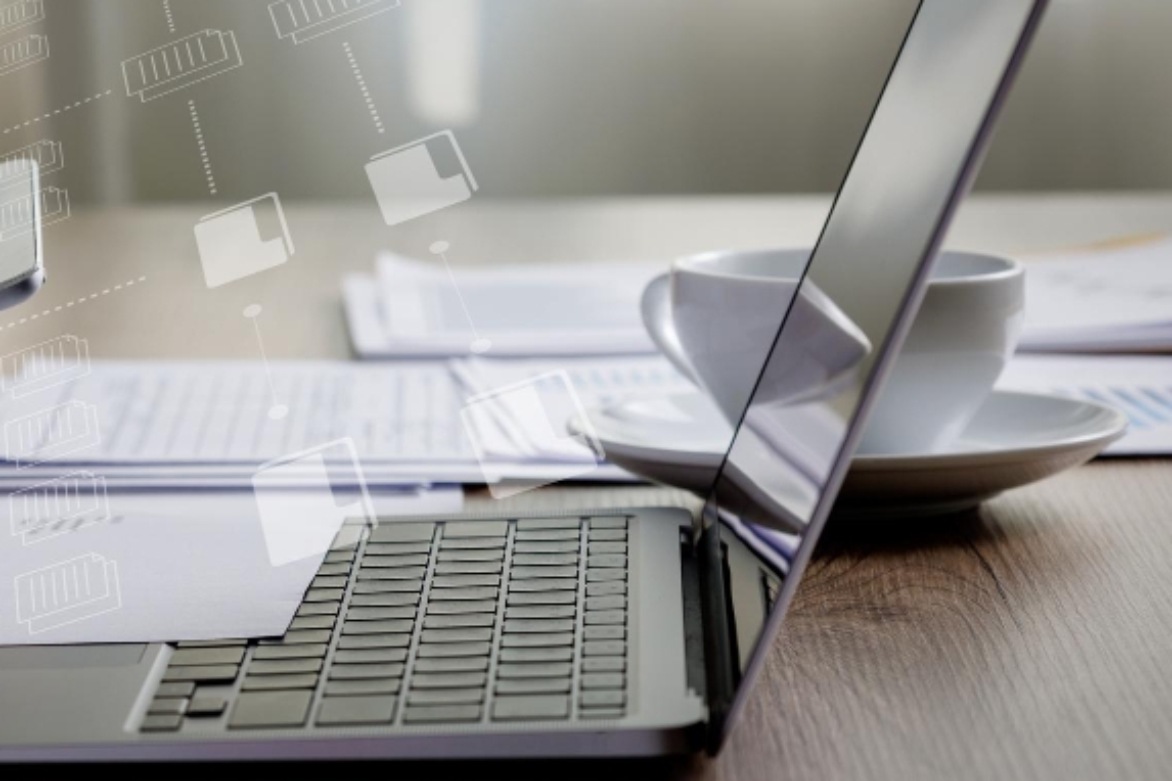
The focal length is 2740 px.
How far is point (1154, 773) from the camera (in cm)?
59.6
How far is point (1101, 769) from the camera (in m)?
0.598
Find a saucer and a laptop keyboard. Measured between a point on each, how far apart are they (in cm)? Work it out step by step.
Saucer: pixel (874, 477), depth ≈ 73.2 cm
Laptop keyboard: pixel (428, 634), depth ≈ 64.3 cm
Offset in the image plane ≈ 13.0 cm
Depth offset = 73.2 − 64.3 = 8.9 cm
Distance = √(offset in the image plane² + depth offset²) = √(13.0² + 8.9²) = 15.8 cm
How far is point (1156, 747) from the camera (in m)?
0.607
